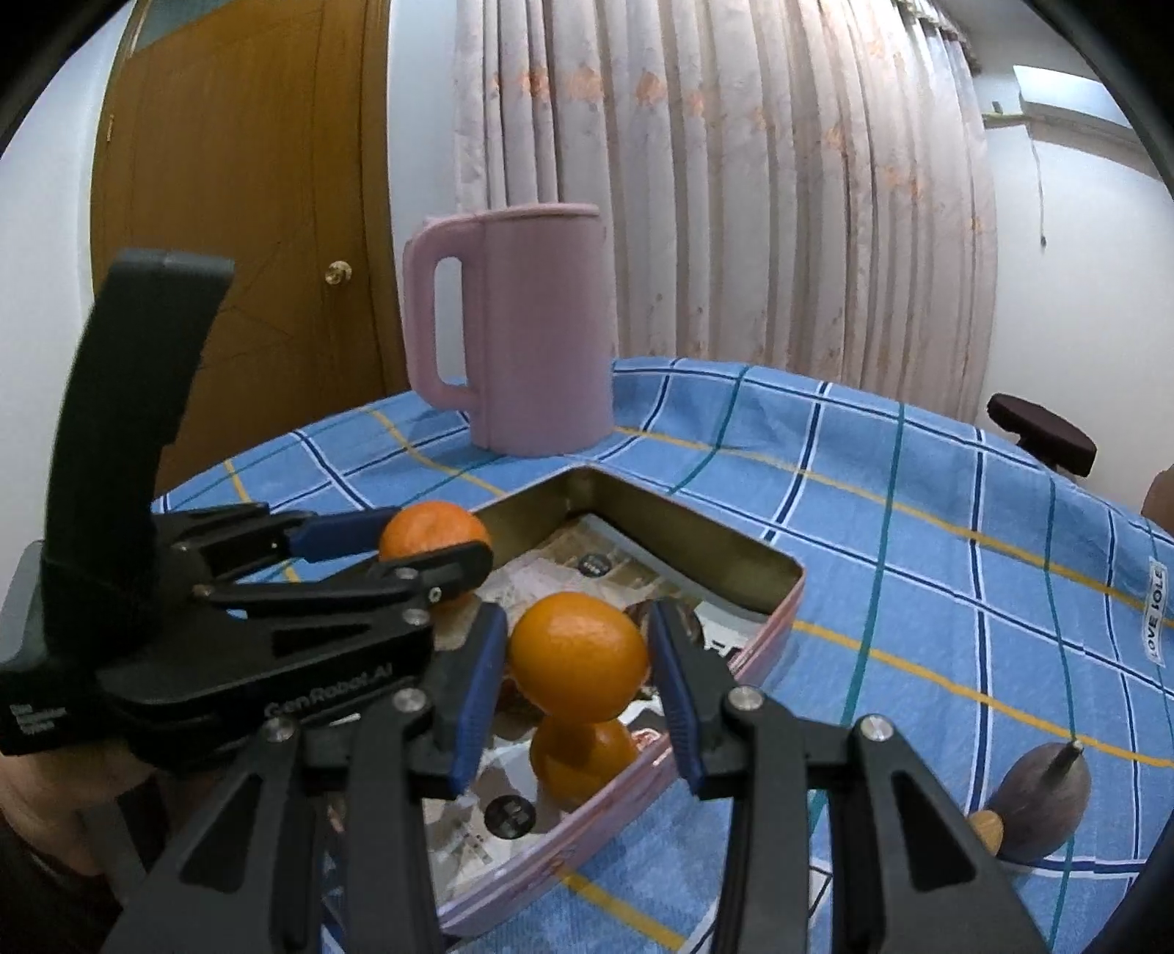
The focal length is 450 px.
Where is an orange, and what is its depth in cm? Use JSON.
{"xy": [577, 654], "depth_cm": 10.7}
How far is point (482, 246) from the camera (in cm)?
30.7
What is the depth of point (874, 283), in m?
1.131
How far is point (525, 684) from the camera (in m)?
0.111
